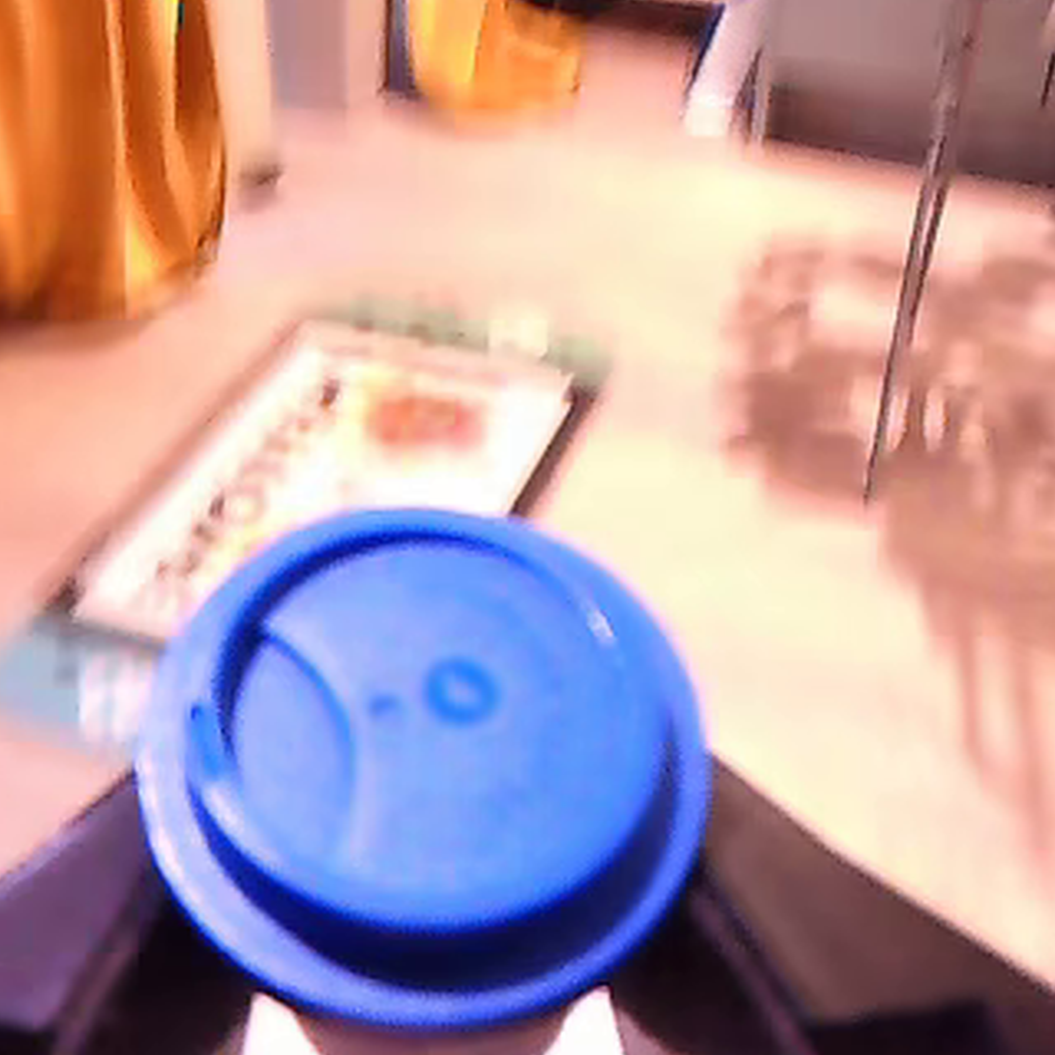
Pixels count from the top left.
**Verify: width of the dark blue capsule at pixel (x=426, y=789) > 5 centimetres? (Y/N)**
N

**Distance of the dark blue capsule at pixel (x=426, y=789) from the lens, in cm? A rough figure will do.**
9 centimetres

